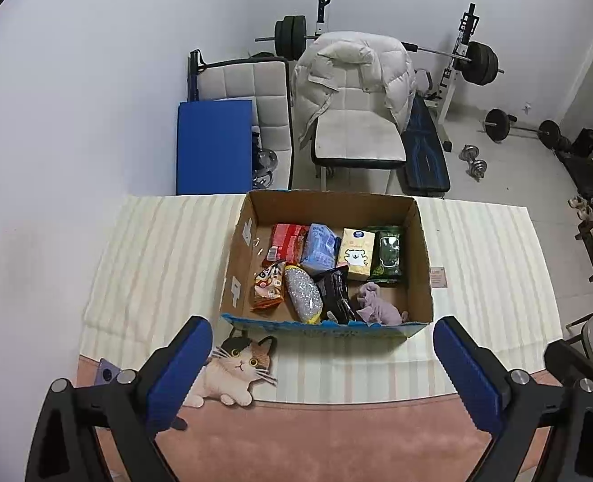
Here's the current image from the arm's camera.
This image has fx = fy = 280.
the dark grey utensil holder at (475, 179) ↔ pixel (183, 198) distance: no dark grey utensil holder visible
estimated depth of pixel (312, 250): 536 mm
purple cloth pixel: (376, 303)
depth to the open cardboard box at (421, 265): 457 mm
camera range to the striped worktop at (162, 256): 602 mm
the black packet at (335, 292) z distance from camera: 485 mm
